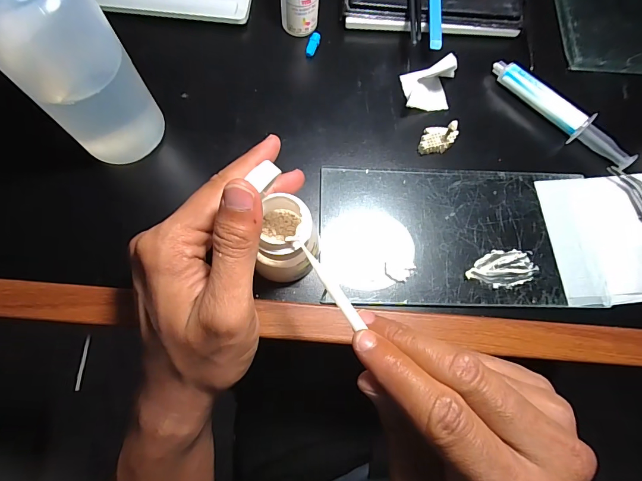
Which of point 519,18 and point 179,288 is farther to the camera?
point 519,18

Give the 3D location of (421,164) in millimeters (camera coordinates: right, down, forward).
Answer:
(77, -59, 275)

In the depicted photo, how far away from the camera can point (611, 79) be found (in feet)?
1.01

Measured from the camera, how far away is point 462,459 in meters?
0.14

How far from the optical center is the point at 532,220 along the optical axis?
264 mm

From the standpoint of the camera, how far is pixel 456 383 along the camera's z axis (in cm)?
14.8

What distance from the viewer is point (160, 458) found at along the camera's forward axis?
18.9 centimetres

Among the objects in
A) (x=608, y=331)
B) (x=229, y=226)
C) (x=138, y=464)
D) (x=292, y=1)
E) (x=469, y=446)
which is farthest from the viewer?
(x=292, y=1)

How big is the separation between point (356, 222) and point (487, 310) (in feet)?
0.35

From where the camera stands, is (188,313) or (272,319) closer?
(188,313)

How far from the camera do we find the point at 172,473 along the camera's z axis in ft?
0.66

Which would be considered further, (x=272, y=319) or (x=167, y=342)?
(x=272, y=319)

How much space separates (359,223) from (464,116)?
131 millimetres

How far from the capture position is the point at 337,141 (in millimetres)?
278

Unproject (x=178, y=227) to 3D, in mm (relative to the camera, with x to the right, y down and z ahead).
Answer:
(-68, -7, 170)

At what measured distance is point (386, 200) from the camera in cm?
26.5

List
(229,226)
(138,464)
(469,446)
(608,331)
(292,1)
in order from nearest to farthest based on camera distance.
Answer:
(469,446) < (229,226) < (138,464) < (608,331) < (292,1)

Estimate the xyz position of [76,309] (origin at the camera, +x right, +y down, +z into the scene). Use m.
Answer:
(-0.159, 0.045, 0.231)

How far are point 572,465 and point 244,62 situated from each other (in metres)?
0.33

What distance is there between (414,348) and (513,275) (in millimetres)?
131

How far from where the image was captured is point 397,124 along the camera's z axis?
28.6 centimetres

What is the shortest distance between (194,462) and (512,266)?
241 mm

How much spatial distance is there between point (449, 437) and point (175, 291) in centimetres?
13.0
